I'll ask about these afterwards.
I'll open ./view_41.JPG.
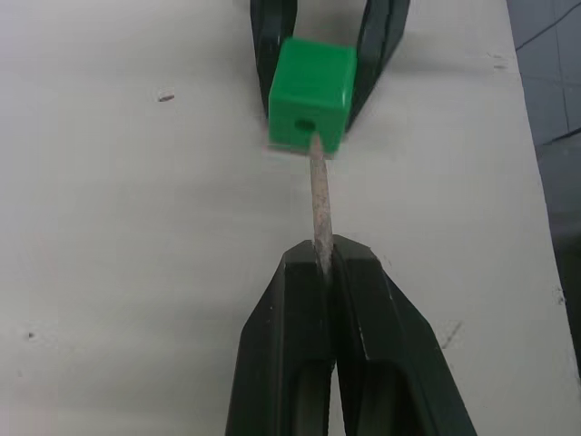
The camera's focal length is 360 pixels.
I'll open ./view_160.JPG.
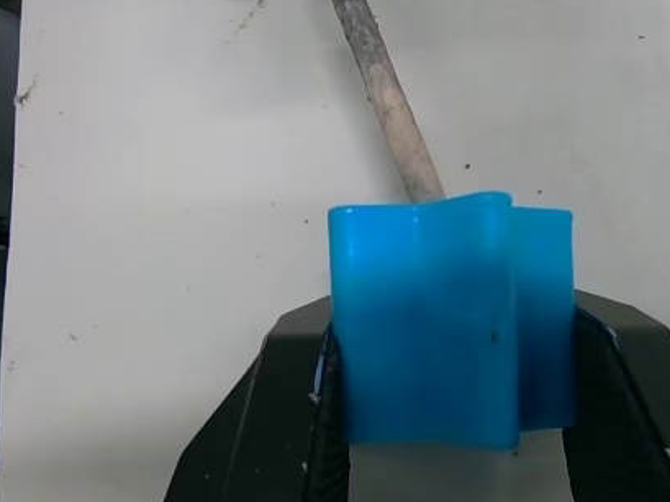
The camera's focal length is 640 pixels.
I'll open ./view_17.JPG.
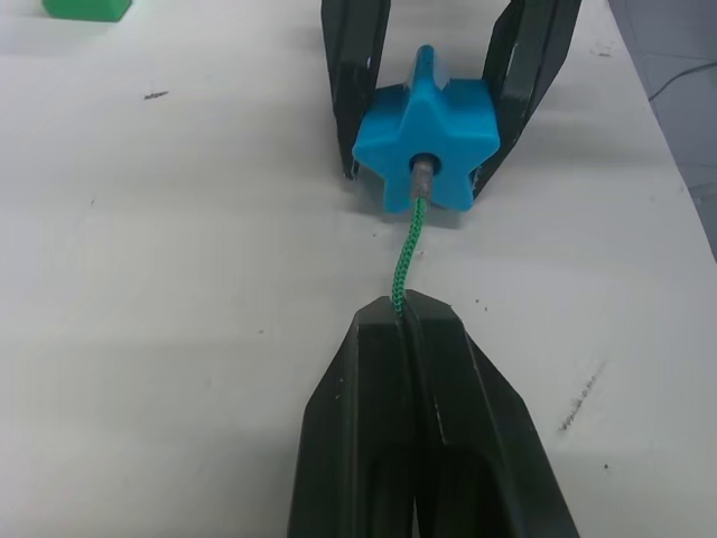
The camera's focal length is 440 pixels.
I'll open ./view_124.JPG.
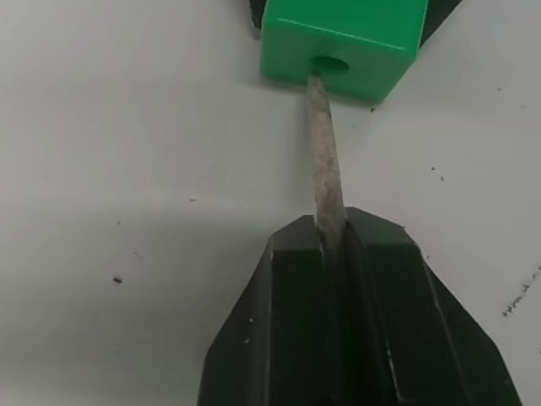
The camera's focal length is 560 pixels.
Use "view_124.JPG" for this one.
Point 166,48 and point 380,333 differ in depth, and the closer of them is point 380,333.
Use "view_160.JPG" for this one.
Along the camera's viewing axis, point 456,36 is 4.5 in out.
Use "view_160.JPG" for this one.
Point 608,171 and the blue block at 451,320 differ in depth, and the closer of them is the blue block at 451,320.
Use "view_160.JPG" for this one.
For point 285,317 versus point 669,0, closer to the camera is point 285,317.
